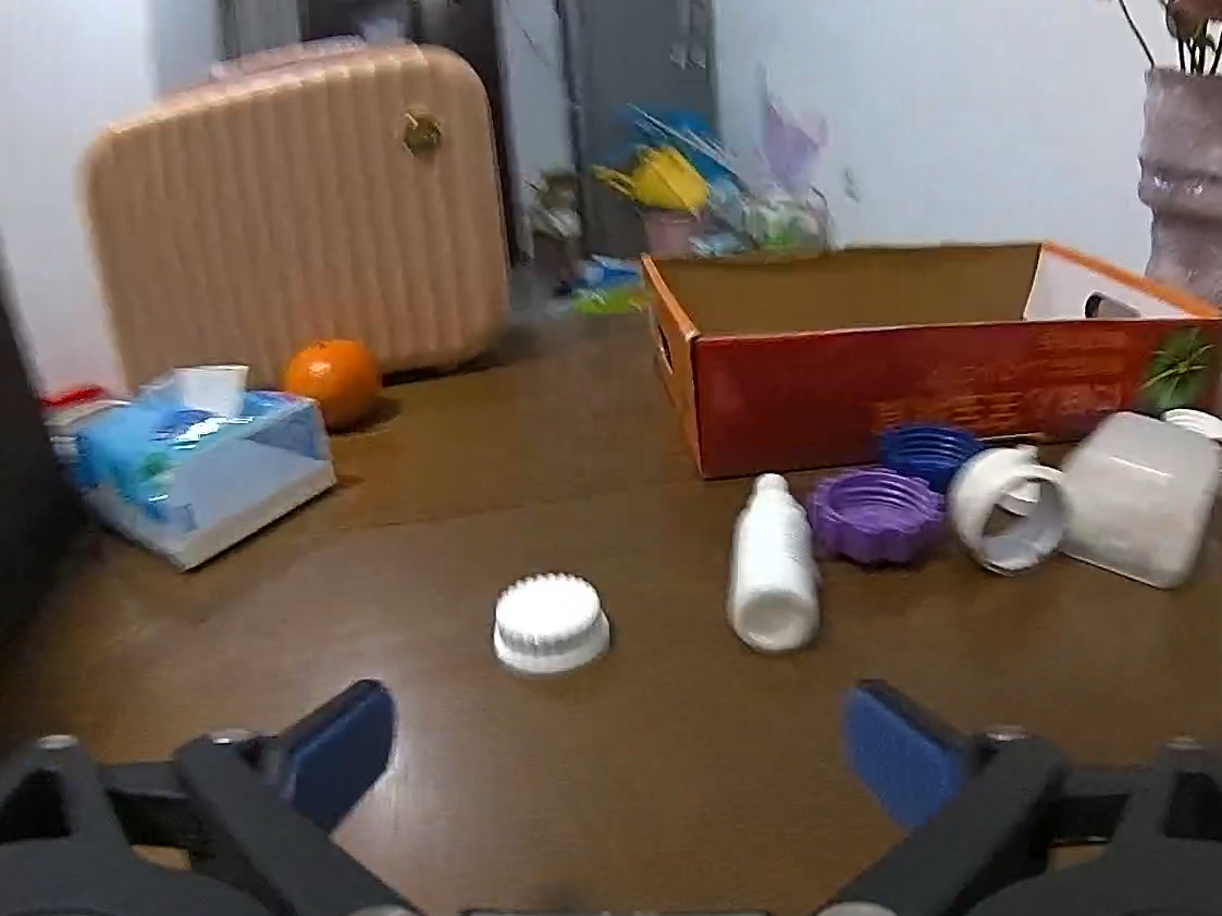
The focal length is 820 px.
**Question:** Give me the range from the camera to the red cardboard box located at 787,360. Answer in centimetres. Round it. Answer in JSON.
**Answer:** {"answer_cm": 36}

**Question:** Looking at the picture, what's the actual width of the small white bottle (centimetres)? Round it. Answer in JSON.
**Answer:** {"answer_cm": 3}

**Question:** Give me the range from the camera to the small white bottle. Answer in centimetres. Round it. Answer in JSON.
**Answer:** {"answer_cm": 26}

